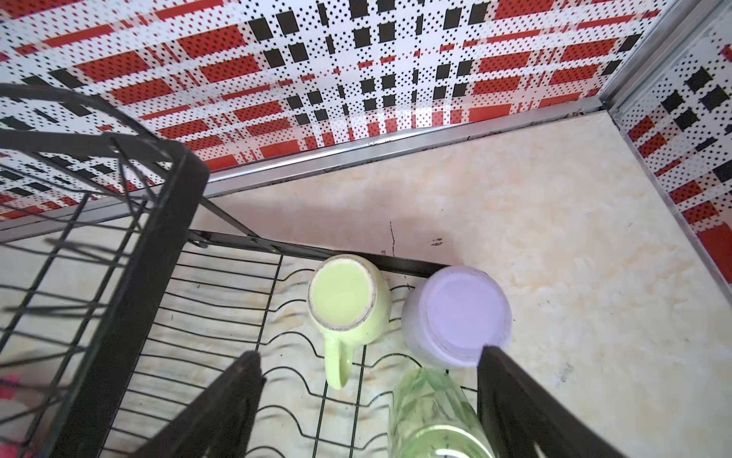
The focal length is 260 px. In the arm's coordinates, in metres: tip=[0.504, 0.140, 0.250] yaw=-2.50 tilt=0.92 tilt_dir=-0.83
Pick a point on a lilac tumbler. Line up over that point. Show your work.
Lilac tumbler: at (455, 313)
Spot straight below the gripper: (393, 362)
Offset right in the image ~ 0.049 m
Offset up in the image ~ 0.031 m
Image right, in the arm's axes = (cos(yaw), sin(yaw)) = (cos(-2.50), sin(-2.50)) = (-0.801, -0.598)
Image up, in the arm's axes = (-sin(yaw), cos(yaw)) = (0.598, -0.801)
Move = offset right * image right + offset up * image up = 0.049 * (-0.801, -0.598) + 0.031 * (0.598, -0.801) = (-0.021, -0.054) m
Goal = tip + move = (0.504, 0.140) + (-0.021, -0.054) = (0.483, 0.086) m
Length of the move = sqrt((-0.021)**2 + (-0.054)**2) = 0.058 m
Lined up already (within 0.02 m)? 0.058 >= 0.02, so no
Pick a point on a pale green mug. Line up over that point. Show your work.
Pale green mug: at (348, 293)
Spot straight below the gripper: (393, 362)
Offset right in the image ~ -0.032 m
Offset up in the image ~ 0.050 m
Image right, in the arm's axes = (cos(yaw), sin(yaw)) = (cos(-2.50), sin(-2.50)) = (-0.801, -0.598)
Image up, in the arm's axes = (-sin(yaw), cos(yaw)) = (0.598, -0.801)
Move = offset right * image right + offset up * image up = -0.032 * (-0.801, -0.598) + 0.050 * (0.598, -0.801) = (0.056, -0.021) m
Goal = tip + move = (0.504, 0.140) + (0.056, -0.021) = (0.560, 0.119) m
Length of the move = sqrt(0.056**2 + (-0.021)**2) = 0.060 m
Lined up already (within 0.02 m)? 0.060 >= 0.02, so no
